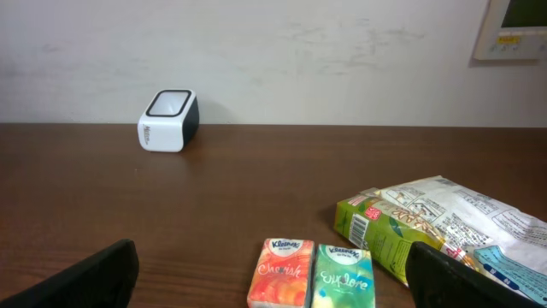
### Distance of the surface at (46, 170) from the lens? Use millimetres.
Roughly 481 mm

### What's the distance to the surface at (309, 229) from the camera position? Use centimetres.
Roughly 34.2 cm

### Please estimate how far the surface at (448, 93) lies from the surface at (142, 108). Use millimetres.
Roughly 674 mm

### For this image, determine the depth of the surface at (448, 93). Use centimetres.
Roughly 56.7 cm

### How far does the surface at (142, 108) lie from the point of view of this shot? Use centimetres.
Roughly 65.1 cm

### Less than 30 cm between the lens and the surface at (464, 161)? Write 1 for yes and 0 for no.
0

